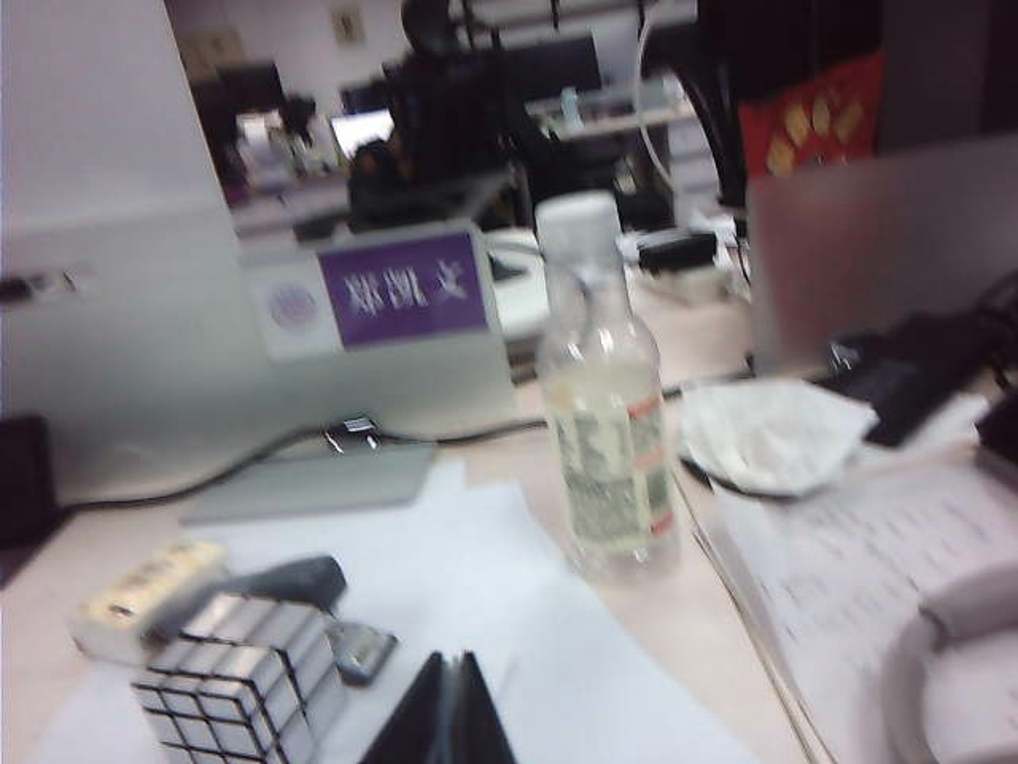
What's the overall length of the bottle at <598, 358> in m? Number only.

0.202

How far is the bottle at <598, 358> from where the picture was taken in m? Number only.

0.358

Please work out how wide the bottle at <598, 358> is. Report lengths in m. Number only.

0.059

